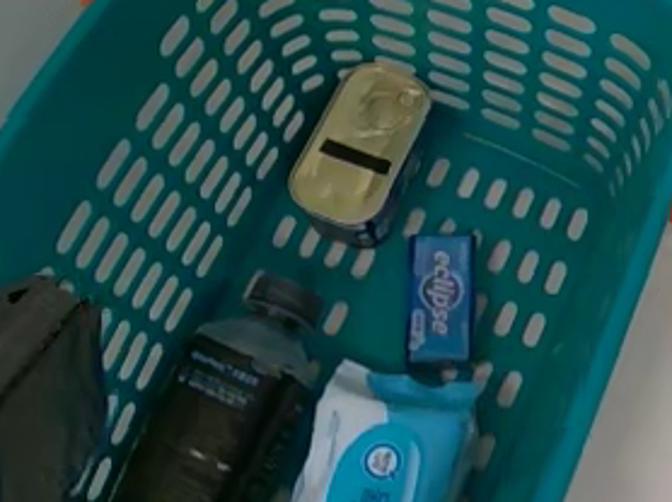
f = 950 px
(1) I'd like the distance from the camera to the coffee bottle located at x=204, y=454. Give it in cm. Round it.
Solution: I'd estimate 48 centimeters.
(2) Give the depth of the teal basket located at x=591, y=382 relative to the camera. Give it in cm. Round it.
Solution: The camera is 33 centimeters from the teal basket located at x=591, y=382.
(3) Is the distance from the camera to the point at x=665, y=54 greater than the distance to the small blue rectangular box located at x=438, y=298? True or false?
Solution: false
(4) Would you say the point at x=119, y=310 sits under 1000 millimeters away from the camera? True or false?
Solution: true
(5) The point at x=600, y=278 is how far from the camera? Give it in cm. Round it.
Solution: I'd say 41 centimeters.
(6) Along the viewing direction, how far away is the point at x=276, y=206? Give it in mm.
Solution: That's 586 millimeters.
